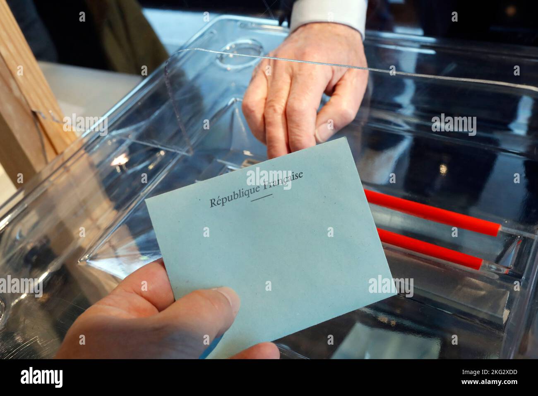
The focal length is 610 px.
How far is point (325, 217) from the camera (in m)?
0.406
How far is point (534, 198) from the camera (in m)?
0.480
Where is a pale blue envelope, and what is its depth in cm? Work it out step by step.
Location: (275, 241)
Edge pixels: (161, 245), (378, 239)
Size in pixels = √((378 - 161)² + (245 - 239)²) = 217 px
Physical size ≈ 14.5 cm
Distance from the camera = focal length · physical size / size in pixels = 610 · 14.5 / 217 = 40.8 cm
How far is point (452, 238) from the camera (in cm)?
47.3
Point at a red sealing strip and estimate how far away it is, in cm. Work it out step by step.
Location: (433, 213)
Edge pixels: (364, 192), (498, 230)
Size in pixels = √((498 - 364)² + (230 - 192)²) = 139 px
Physical size ≈ 11.1 cm
Distance from the camera = focal length · physical size / size in pixels = 610 · 11.1 / 139 = 48.7 cm
